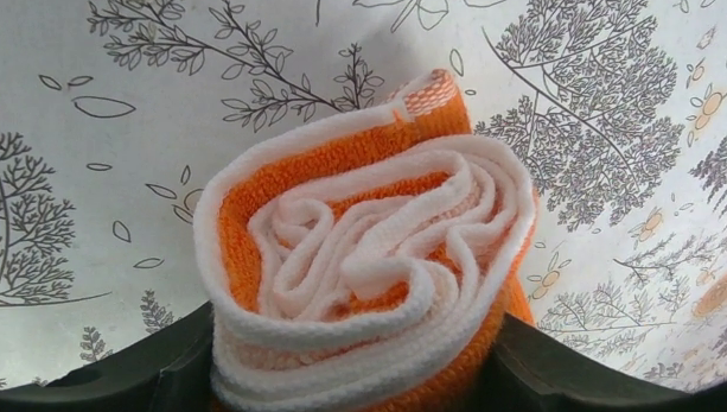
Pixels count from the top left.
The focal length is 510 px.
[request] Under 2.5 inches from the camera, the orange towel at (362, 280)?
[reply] No
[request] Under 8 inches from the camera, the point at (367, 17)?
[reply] Yes
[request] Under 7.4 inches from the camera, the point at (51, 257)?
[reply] Yes
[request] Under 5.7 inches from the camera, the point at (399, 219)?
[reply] Yes
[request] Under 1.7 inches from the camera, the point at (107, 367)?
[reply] No
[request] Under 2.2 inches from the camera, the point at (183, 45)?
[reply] No
